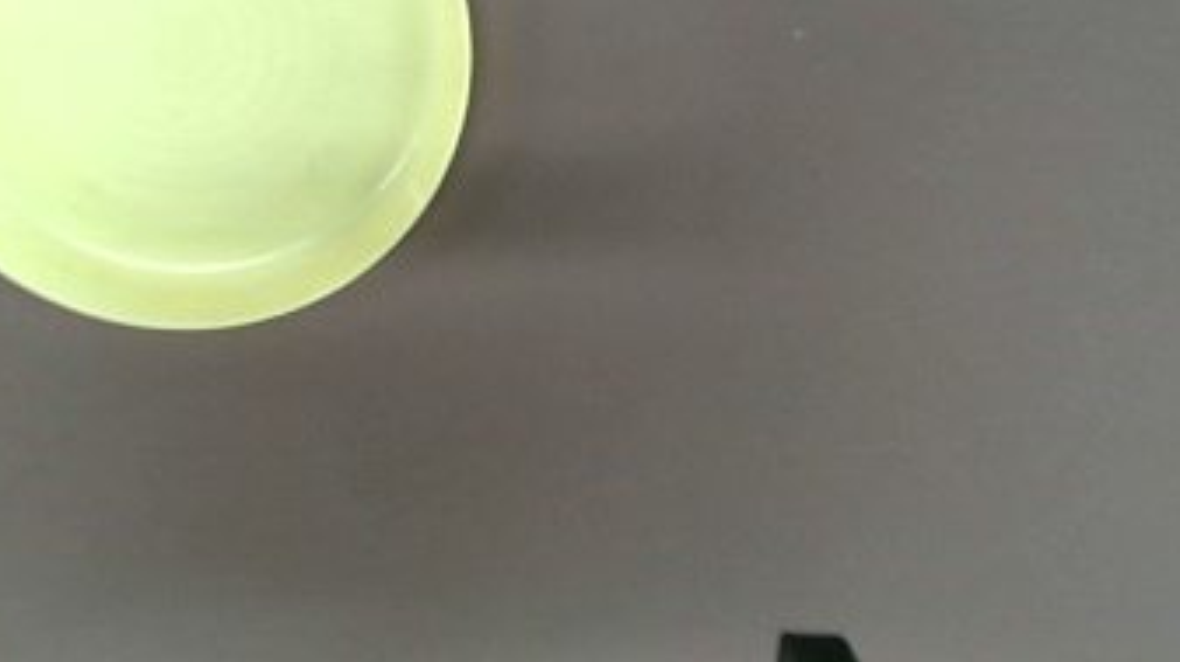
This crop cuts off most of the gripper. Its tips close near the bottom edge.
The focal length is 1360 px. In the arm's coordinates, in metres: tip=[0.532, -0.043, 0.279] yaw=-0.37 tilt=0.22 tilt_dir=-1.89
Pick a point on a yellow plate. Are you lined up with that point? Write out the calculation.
Yellow plate: pixel (166, 36)
Going straight down, the gripper lands at: (422, 64)
Gap right in the image: about -0.080 m
Gap up in the image: about 0.009 m
Image right, in the arm's axes = (cos(yaw), sin(yaw)) = (cos(-0.37), sin(-0.37)) = (0.932, -0.362)
Image up, in the arm's axes = (-sin(yaw), cos(yaw)) = (0.362, 0.932)
Move = gap right * image right + gap up * image up = -0.080 * (0.932, -0.362) + 0.009 * (0.362, 0.932) = (-0.071, 0.037) m
New position = tip + move = (0.532, -0.043) + (-0.071, 0.037) = (0.461, -0.006) m
Length of the move = sqrt((-0.071)^2 + 0.037^2) = 0.080 m
Lined up (within 0.02 m)? 0.080 >= 0.02, so no
